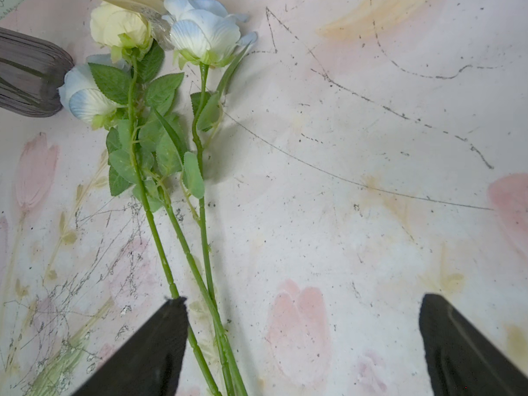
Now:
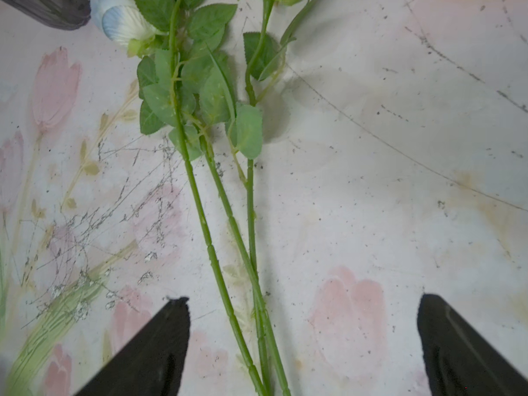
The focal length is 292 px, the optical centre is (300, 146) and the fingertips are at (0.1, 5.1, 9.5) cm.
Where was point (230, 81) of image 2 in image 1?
[180, 136]
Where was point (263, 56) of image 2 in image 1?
[204, 111]
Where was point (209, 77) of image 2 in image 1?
[162, 136]
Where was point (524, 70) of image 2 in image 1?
[399, 87]
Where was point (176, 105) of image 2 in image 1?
[136, 164]
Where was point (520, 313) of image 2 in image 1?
[429, 287]
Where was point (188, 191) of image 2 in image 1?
[152, 240]
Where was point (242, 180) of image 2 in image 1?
[196, 219]
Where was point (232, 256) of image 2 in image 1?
[196, 293]
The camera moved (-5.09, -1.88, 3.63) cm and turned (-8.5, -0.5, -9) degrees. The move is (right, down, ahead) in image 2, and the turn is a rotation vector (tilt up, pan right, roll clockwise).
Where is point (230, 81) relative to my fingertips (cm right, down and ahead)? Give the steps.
In image 1: (180, 136)
Lens distortion: small
Corrected for the turn = (180, 136) rotated by (8.5, 0.5, 9) degrees = (187, 73)
Parallax in x = 187 - 230 = -43 px
Pixels from centre = 187 - 300 = -113 px
Depth = (focal length · move right - pixels from centre · move ahead) / parallax = (292 · (-5.09) - (-113) · 3.63) / (-43) = (-1486.28 - (-410.19)) / (-43) = -1076.09 / (-43) = 25.0 cm
Right of the camera ≈ -6.0 cm
Down from the camera ≈ -5.2 cm
From the fingertips = (right, down, depth) - fingertips = (-6.0, -5.2, 25.0) - (0.1, 5.1, 9.5) = (-6.1, -10.3, 15.5) cm
Between the fingers? no
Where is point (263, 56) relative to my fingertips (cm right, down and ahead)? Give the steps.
In image 1: (204, 111)
Lens distortion: small
Corrected for the turn = (204, 111) rotated by (8.5, 0.5, 9) degrees = (214, 51)
Parallax in x = 214 - 263 = -49 px
Pixels from centre = 214 - 300 = -86 px
Depth = (focal length · move right - pixels from centre · move ahead) / parallax = (292 · (-5.09) - (-86) · 3.63) / (-49) = (-1486.28 - (-312.18)) / (-49) = -1174.1 / (-49) = 24.0 cm
Right of the camera ≈ -3.1 cm
Down from the camera ≈ -6.9 cm
From the fingertips = (right, down, depth) - fingertips = (-3.1, -6.9, 24.0) - (0.1, 5.1, 9.5) = (-3.2, -12.0, 14.5) cm
Between the fingers? no
